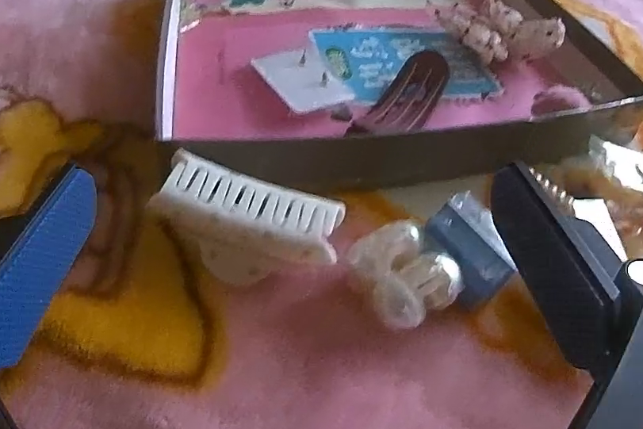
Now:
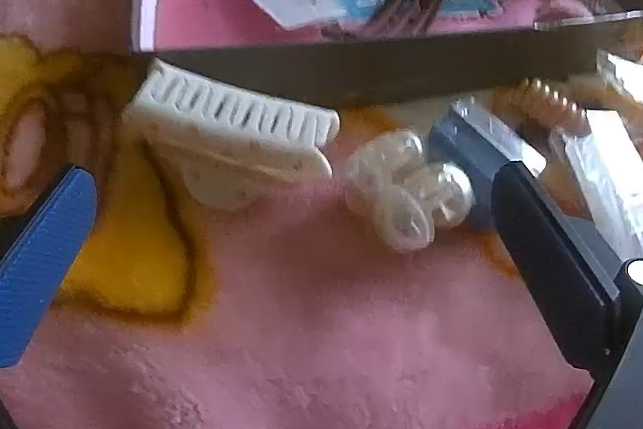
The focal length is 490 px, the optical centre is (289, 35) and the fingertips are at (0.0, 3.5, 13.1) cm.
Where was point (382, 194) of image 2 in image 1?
[380, 281]
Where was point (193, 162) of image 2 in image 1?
[210, 243]
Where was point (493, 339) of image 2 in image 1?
[474, 404]
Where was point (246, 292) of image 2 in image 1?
[256, 358]
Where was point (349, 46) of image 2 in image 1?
[356, 140]
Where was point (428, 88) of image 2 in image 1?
[429, 175]
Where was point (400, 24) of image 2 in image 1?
[405, 109]
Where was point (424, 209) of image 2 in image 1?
[417, 296]
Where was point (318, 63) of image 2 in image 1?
[327, 155]
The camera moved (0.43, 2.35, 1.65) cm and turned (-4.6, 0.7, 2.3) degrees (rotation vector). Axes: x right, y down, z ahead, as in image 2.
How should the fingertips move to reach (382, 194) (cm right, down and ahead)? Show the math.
Match in image 1: (380, 281)
Lens distortion: too large to triangulate
Estimated depth ≈ 15.1 cm
Right of the camera ≈ 3.0 cm
Down from the camera ≈ 5.2 cm
From the fingertips = (right, down, depth) - fingertips = (3.0, 5.2, 15.1) - (0.0, 3.5, 13.1) = (3.0, 1.7, 2.0) cm
Is that point where the fingertips would close? no
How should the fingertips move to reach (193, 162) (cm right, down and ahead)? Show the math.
Match in image 1: (210, 243)
Lens distortion: too large to triangulate
Estimated depth ≈ 17.2 cm
Right of the camera ≈ -3.5 cm
Down from the camera ≈ 4.7 cm
From the fingertips = (right, down, depth) - fingertips = (-3.5, 4.7, 17.2) - (0.0, 3.5, 13.1) = (-3.5, 1.2, 4.1) cm
Is that point where the fingertips would close? no
